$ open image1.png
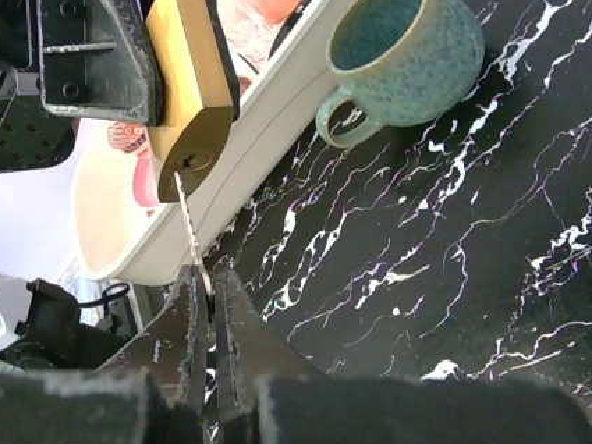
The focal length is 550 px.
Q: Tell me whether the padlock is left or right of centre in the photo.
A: Left.
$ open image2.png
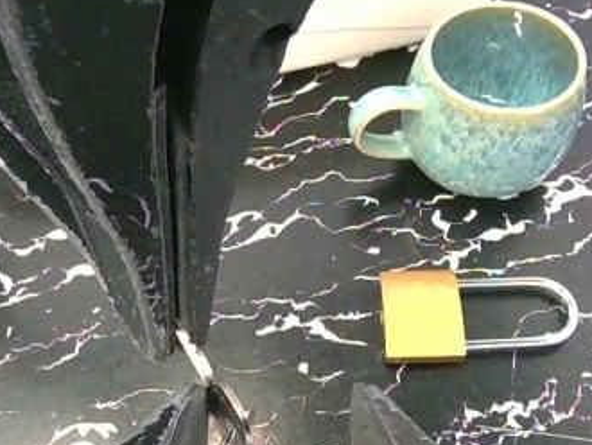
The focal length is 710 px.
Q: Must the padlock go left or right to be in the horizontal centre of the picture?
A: Left.
